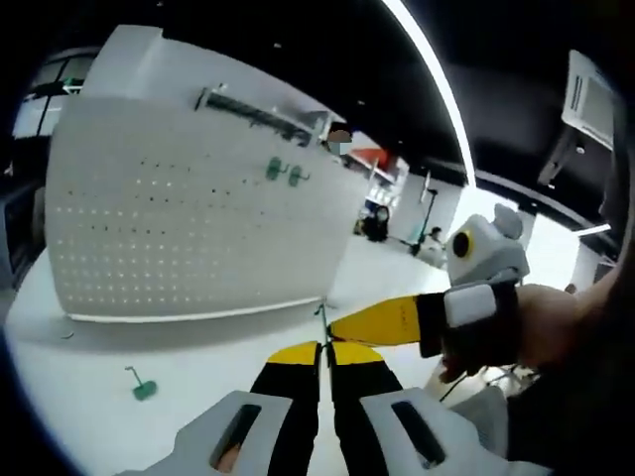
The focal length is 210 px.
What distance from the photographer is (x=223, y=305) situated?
0.397m

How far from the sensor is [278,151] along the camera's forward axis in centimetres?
35.5

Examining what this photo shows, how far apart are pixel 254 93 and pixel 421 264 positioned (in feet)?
9.602

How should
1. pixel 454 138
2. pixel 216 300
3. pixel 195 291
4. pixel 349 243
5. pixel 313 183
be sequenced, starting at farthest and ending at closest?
pixel 454 138 > pixel 349 243 > pixel 313 183 > pixel 216 300 > pixel 195 291

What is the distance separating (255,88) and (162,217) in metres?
2.958

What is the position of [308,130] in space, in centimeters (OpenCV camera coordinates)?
(-17.0, -147.9, 250.4)

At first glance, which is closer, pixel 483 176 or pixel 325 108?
pixel 325 108

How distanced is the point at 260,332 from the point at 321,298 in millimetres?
263

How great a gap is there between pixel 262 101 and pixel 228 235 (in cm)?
292.0

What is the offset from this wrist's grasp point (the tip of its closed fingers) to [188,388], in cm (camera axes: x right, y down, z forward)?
(-19.0, 16.1, 8.0)

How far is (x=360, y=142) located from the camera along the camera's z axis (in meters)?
4.047

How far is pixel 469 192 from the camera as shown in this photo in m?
4.469

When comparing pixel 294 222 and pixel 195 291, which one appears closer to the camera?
pixel 195 291

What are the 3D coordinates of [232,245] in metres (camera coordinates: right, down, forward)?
(-0.163, 0.005, 0.367)

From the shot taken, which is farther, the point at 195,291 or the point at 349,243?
the point at 349,243

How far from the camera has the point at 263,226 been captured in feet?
1.307

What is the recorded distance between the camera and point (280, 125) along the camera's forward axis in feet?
8.357

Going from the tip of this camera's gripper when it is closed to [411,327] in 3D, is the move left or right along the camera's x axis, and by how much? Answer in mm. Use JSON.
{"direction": "right", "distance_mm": 50}

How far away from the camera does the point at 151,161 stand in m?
0.214

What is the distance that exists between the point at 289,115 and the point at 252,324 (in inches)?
125.45

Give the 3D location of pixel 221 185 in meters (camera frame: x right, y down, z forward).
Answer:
(-0.163, -0.093, 0.311)

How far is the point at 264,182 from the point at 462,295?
0.352m

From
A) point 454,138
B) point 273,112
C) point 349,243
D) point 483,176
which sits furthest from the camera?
point 483,176

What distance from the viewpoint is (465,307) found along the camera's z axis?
0.091 meters

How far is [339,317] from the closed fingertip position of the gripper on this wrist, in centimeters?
45.5

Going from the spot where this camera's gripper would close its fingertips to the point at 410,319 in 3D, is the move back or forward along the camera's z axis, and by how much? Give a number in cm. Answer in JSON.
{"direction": "back", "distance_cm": 2.6}

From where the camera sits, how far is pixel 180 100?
168.1 cm
